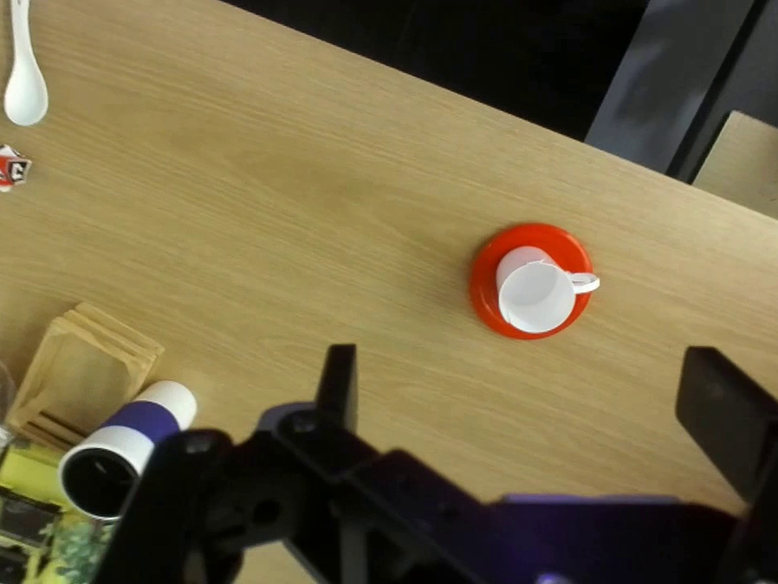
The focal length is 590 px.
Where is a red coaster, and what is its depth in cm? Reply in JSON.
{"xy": [543, 236], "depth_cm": 64.4}
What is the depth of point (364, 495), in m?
0.089
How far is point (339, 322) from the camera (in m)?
0.700
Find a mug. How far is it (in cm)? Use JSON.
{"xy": [539, 289], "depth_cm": 58.7}
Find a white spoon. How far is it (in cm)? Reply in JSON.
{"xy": [27, 90], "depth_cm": 61.8}
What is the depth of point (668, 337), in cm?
68.8
